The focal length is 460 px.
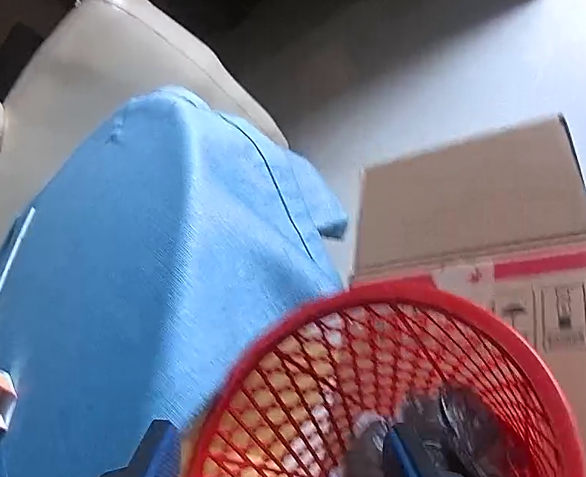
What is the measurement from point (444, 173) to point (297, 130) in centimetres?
113.3

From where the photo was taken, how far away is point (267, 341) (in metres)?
0.276

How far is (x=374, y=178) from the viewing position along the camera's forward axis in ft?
1.549

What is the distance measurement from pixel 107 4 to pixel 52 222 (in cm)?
49.9

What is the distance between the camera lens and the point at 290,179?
457 mm

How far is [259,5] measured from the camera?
2434 millimetres

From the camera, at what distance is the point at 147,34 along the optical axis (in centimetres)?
88.5

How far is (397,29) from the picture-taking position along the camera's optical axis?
55.19 inches

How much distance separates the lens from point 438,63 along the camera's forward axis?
46.75 inches

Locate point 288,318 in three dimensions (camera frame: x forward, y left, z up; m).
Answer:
(0.277, 0.003, -0.049)

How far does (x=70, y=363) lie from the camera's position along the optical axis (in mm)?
370

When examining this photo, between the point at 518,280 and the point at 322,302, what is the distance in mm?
164

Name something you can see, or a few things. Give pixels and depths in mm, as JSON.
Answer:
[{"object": "dark crumpled wrapper", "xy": [455, 423], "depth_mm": 192}, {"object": "basket", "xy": [418, 305], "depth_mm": 233}, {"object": "cardboard box", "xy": [478, 208], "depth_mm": 374}, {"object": "cream armchair", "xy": [121, 37], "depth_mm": 849}]

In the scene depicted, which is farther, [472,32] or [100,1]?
[472,32]

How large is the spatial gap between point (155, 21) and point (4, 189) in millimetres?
491

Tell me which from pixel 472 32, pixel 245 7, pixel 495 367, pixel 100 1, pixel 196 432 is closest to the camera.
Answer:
pixel 495 367

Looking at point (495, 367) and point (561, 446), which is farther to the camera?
point (495, 367)

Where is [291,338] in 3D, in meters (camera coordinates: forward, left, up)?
(0.277, 0.001, -0.061)
